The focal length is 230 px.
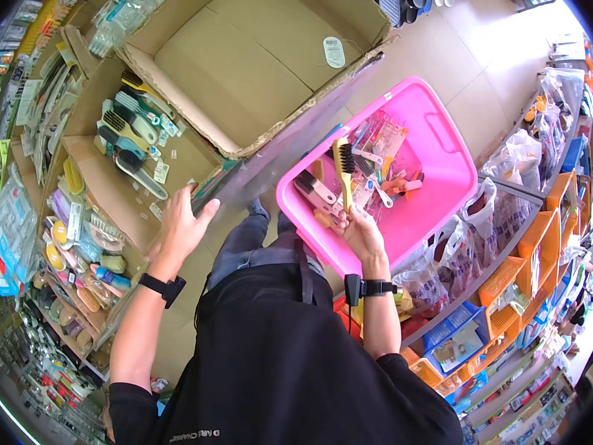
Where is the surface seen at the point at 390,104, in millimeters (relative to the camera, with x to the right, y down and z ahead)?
(335, -412, 675)

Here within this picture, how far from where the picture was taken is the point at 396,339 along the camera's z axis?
1.269 ft

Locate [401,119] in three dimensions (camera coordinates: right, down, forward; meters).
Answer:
(0.378, -0.365, 0.689)

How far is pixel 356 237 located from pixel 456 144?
42.8cm

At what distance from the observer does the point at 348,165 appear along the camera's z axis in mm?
407

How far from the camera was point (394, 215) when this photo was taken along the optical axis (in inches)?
29.62

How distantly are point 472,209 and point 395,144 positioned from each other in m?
0.703

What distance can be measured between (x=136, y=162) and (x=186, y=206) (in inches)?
10.34

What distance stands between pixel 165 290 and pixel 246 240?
44.1 centimetres

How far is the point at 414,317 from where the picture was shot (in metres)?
1.203

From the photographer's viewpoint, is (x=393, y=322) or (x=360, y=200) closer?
(x=393, y=322)

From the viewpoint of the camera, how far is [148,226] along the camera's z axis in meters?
0.492

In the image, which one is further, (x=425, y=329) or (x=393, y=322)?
(x=425, y=329)

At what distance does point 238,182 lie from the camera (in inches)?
20.88

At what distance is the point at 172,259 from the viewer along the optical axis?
1.116 ft

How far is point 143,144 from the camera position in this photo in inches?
18.57

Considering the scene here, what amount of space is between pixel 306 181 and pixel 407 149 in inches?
16.47

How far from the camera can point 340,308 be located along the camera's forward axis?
1.158 m

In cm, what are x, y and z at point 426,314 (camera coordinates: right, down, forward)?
(83.4, 58.4, 119.4)

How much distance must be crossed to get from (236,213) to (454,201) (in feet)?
3.144
